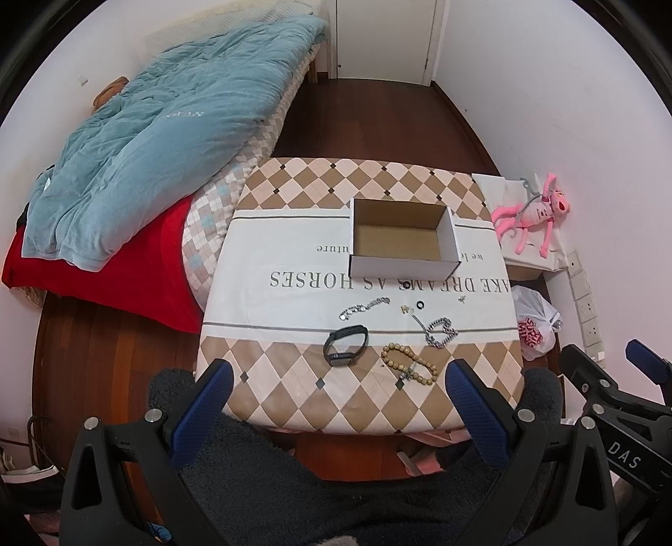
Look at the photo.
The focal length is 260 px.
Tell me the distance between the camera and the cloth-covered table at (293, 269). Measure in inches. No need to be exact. 18 in
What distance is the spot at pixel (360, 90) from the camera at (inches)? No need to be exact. 64 in
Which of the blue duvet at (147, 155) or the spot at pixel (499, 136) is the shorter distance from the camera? the blue duvet at (147, 155)
